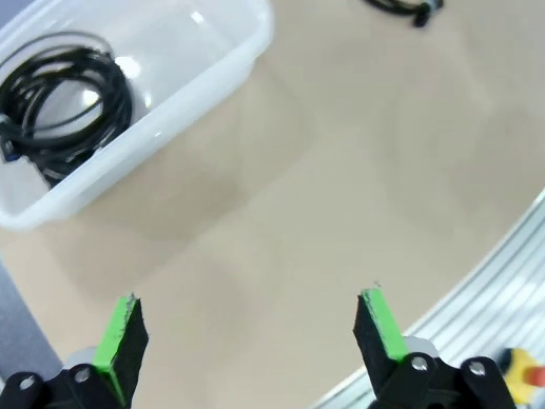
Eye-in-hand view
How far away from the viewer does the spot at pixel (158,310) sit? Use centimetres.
About 40.0 cm.
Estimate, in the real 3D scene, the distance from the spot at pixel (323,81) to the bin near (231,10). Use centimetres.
About 14.1 cm.
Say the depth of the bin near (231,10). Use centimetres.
About 37.2 cm.
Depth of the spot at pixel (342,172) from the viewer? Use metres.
About 0.433 m.
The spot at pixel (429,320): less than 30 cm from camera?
No.
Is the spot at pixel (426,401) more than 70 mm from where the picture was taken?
Yes.
